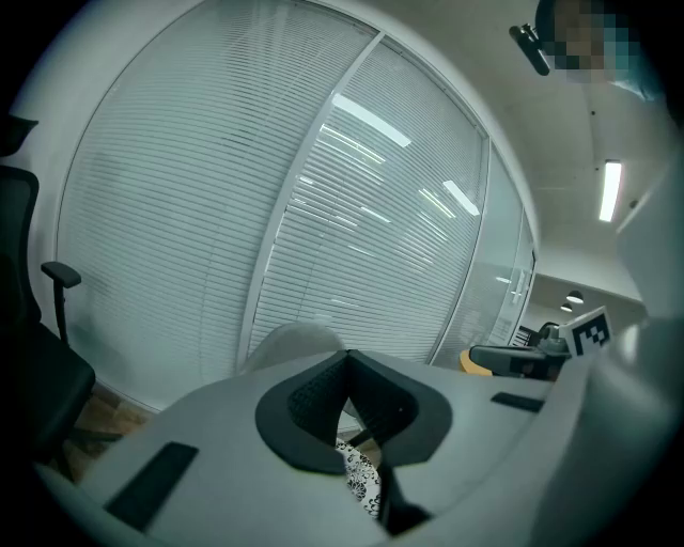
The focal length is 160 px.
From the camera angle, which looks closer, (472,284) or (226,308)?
(226,308)

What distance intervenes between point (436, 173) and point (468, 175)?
15.79 inches

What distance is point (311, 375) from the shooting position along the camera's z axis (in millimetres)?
71

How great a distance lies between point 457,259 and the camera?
89.1 centimetres

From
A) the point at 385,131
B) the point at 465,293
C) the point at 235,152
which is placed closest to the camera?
the point at 235,152

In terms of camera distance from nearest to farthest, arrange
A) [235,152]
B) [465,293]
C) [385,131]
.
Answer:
1. [235,152]
2. [385,131]
3. [465,293]

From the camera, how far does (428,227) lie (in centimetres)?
74.4

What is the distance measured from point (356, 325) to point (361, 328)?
0.035 m

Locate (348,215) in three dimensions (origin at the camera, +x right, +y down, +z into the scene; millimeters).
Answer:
(21, -215, 576)

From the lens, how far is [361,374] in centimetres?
8.2

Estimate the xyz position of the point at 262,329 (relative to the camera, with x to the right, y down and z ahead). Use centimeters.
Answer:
(-29.0, 20.3, 52.7)

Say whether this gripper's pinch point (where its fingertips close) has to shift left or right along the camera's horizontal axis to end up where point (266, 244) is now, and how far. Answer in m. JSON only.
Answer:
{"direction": "left", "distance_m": 0.254}

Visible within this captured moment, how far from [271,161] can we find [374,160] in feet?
1.284

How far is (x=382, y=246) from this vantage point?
655 mm

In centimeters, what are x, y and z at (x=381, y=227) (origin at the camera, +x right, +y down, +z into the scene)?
(15.5, -19.0, 63.8)

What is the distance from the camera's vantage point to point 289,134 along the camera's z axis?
1.422 feet

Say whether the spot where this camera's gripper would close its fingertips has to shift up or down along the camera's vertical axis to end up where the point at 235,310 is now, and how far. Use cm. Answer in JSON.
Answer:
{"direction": "down", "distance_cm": 7.4}

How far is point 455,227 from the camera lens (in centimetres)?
83.8

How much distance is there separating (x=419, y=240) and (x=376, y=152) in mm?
445

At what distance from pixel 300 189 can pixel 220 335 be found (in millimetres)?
584

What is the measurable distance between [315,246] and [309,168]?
0.894ft

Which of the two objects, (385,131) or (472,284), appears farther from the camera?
(472,284)

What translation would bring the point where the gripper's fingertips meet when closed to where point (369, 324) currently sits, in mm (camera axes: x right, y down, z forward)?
(109, 176, 589)

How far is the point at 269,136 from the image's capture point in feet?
1.354

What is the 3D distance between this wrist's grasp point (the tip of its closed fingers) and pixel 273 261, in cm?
47.2

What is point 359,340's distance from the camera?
2.278ft

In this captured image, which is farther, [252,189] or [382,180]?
[382,180]
